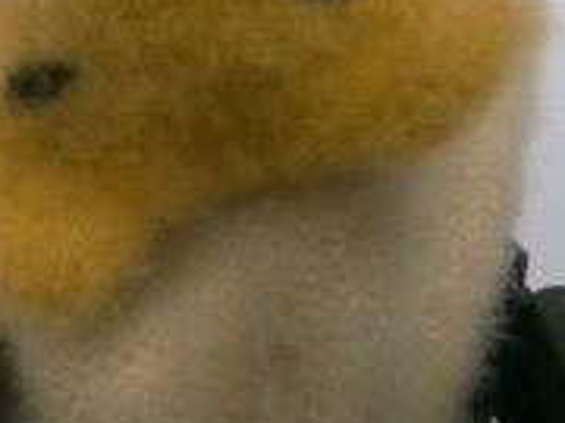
I'd like to know the distance between the glove seen at (255, 233) and the surface at (560, 408). Tell me briefly.
Answer: The 3D distance between the glove seen at (255, 233) and the surface at (560, 408) comes to 35 millimeters.
What's the camera depth reading for the surface at (158, 299)? Tell me briefly.
Answer: The estimated depth of the surface at (158, 299) from the camera is 63 millimeters.
How far do you reckon the surface at (491, 405) is from the surface at (315, 277)? Tell me briefly.
Answer: The estimated distance from the surface at (315, 277) to the surface at (491, 405) is 29 millimeters.
37 millimeters — is the glove seen at (255, 233) closer than that to the camera? Reply YES or NO.
Answer: NO.
Distance of the surface at (491, 405) from the lens? Tell me briefly.
Answer: From where the picture was taken, the surface at (491, 405) is about 79 millimeters away.
distance camera the surface at (105, 377)
Tell me briefly.
Answer: In camera coordinates, the surface at (105, 377) has a depth of 63 millimeters.
Does the surface at (158, 352) lie beyond 30 millimeters of the camera? Reply YES or NO.
Answer: YES.
